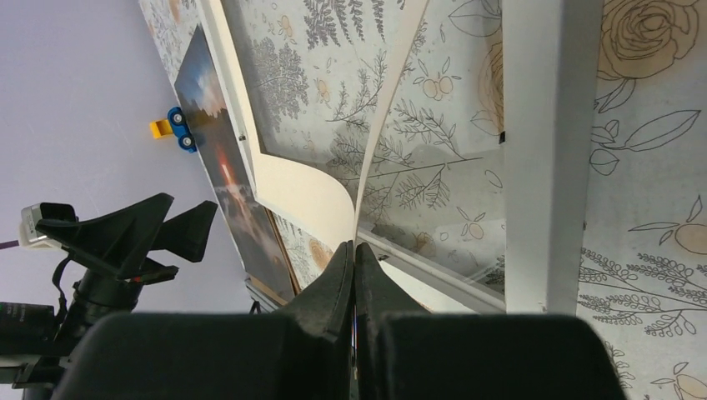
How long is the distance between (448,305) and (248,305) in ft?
2.58

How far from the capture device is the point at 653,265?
0.13 m

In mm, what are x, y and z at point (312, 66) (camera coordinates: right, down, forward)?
(-32, -100, 261)

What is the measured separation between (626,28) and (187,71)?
1.910 ft

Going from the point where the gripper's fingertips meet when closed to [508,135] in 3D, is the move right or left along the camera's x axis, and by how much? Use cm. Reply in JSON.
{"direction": "right", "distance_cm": 5.4}

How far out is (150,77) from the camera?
0.75 metres

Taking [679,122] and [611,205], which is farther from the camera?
[611,205]

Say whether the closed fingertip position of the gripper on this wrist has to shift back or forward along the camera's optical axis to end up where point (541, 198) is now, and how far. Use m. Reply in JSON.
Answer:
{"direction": "back", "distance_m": 0.025}

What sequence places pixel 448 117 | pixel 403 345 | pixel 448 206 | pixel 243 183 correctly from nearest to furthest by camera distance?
pixel 403 345 → pixel 448 117 → pixel 448 206 → pixel 243 183

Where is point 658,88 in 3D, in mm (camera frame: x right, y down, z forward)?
(91, -35, 108)

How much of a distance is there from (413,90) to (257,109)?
0.24 meters

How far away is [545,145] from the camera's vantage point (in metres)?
0.12

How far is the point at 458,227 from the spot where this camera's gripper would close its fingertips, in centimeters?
7.6

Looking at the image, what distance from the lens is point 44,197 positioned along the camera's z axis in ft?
2.18

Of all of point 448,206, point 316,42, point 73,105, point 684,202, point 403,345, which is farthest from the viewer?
point 73,105

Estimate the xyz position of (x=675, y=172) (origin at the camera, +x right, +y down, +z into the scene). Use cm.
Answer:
(10.0, -1.0, 11.1)

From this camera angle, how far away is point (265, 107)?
36.1 centimetres

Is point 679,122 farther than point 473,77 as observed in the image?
No

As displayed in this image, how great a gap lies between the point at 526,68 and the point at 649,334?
0.366ft

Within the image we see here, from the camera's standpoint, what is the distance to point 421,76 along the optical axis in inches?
7.12

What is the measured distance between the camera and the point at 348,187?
282 millimetres

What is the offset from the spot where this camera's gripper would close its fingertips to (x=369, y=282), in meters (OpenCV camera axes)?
(0.004, 0.003, -0.052)

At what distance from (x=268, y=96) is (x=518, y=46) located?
27.6cm

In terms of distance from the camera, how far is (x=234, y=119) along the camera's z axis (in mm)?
374

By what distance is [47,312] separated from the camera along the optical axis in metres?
0.35

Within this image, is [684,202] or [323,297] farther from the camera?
[684,202]
